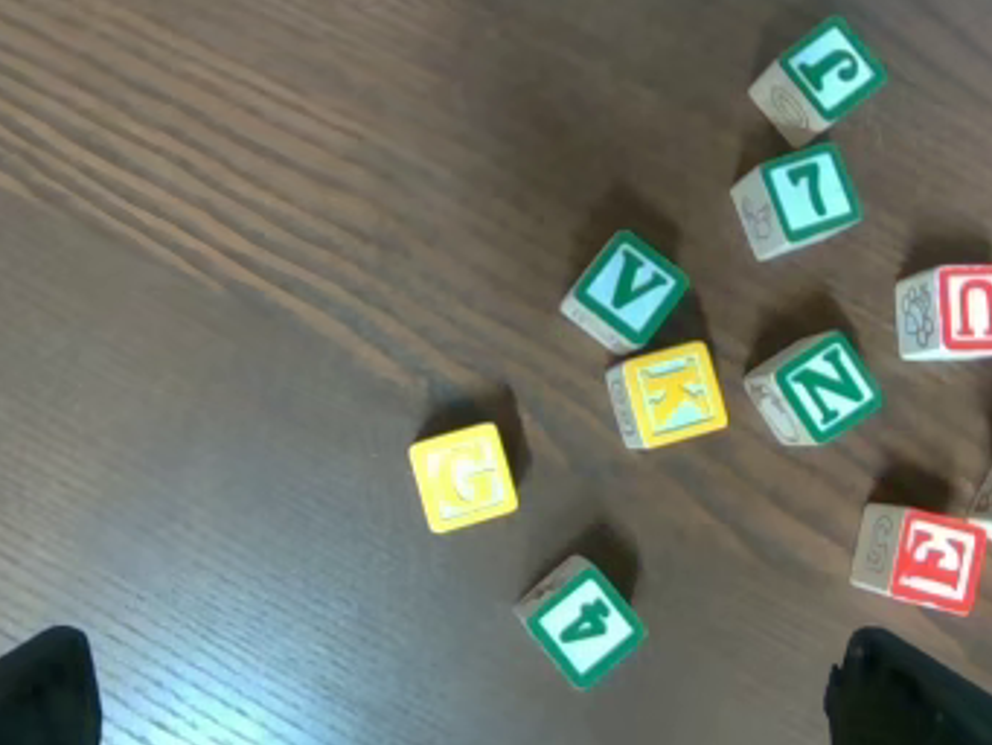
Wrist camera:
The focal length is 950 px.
In a mirrored copy of the camera image, which side of the yellow-faced cube at (461, 464) would the small green-lettered wooden cube at (795, 199) appear on: right or left?
left
With the origin at the small green-lettered wooden cube at (795, 199) and x increasing to the right in the image, is the yellow-faced cube at (461, 464)'s x coordinate negative or positive?
negative
